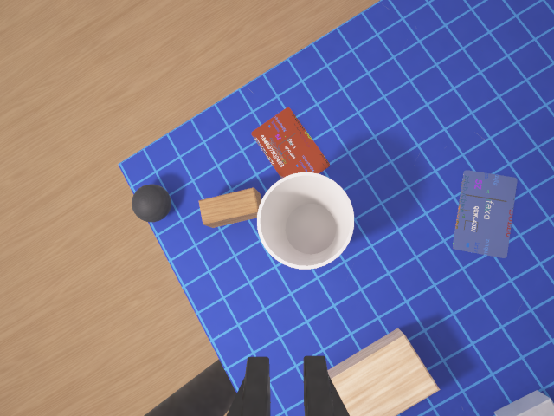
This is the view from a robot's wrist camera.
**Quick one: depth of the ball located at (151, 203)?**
46.0cm.

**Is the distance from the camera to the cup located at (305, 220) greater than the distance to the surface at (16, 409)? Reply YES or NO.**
NO.

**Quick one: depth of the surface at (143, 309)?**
131.4cm.

